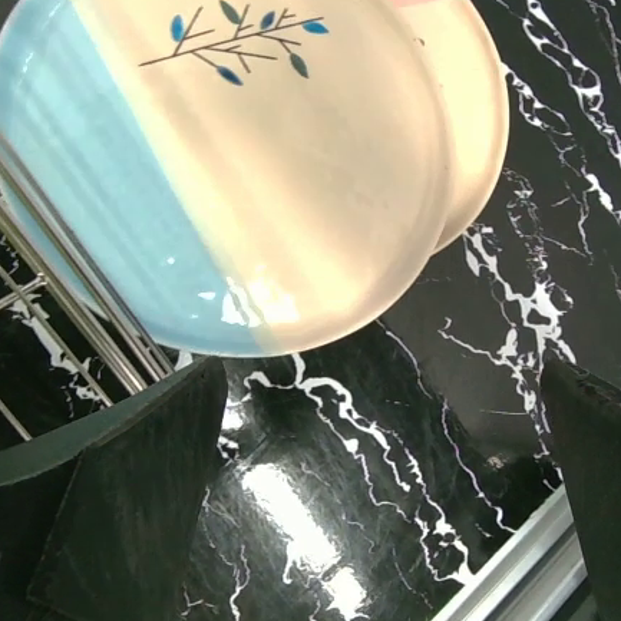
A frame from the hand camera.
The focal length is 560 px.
**Would the dish rack at (139, 363) be close enough for the gripper fingertips to reach if they can move at most 8 cm in a straight line?**
no

**Camera directions only: what left/right, up/down and forward/back move takes the cream plate at (228, 119) to the dish rack at (139, 363)? [centimetres] A rough figure will do. Use signs: + is left and down and forward.**
[3, 12, -2]

